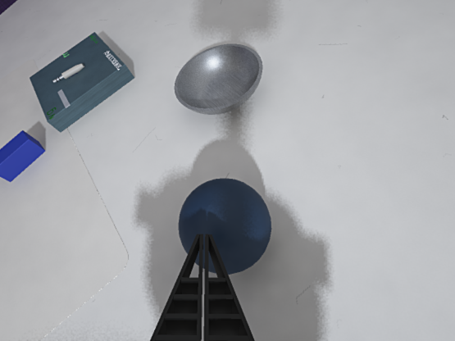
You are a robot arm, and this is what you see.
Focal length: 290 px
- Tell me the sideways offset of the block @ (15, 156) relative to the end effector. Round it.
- left 20 cm
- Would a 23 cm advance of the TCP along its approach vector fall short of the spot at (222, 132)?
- no
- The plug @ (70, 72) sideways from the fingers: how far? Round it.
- left 16 cm
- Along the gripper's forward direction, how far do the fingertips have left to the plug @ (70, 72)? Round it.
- about 24 cm
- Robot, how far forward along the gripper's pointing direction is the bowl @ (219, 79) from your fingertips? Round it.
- about 19 cm
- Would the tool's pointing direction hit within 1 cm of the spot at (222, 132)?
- no
